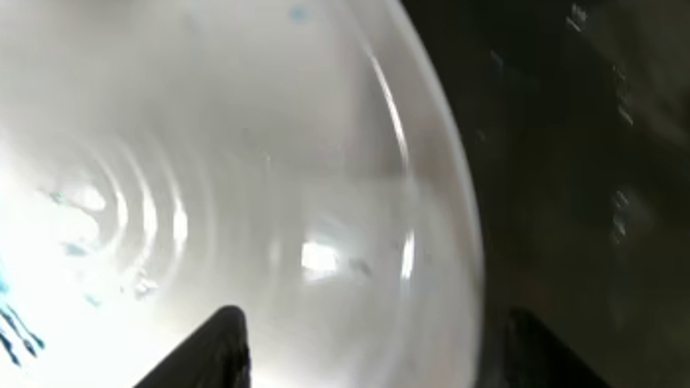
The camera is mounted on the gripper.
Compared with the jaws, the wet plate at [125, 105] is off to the left.
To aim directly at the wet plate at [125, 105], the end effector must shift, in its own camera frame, up.
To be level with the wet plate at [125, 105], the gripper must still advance 4cm.
